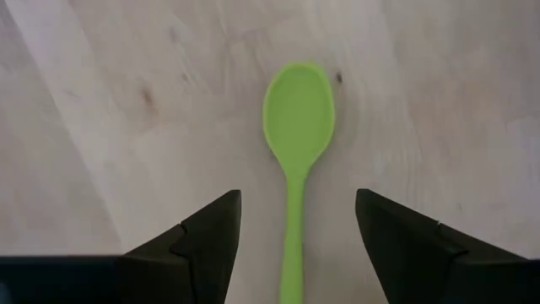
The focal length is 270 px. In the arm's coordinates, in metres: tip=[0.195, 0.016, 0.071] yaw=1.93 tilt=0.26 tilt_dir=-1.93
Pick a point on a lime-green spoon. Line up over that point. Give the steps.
Lime-green spoon: pixel (299, 101)
Spot straight below the gripper: (307, 164)
Offset right in the picture ≈ -0.006 m
Offset up in the picture ≈ 0.039 m
Picture right, in the arm's axes = (cos(yaw), sin(yaw)) = (cos(1.93), sin(1.93)) = (-0.352, 0.936)
Picture up, in the arm's axes = (-sin(yaw), cos(yaw)) = (-0.936, -0.352)
Move = offset right * picture right + offset up * picture up = -0.006 * (-0.352, 0.936) + 0.039 * (-0.936, -0.352) = (-0.034, -0.019) m
Target = tip + move = (0.195, 0.016) + (-0.034, -0.019) = (0.161, -0.003) m
Length of the move = sqrt((-0.034)^2 + (-0.019)^2) = 0.039 m
Lined up to begin with (within 0.02 m)? 0.039 >= 0.02, so no
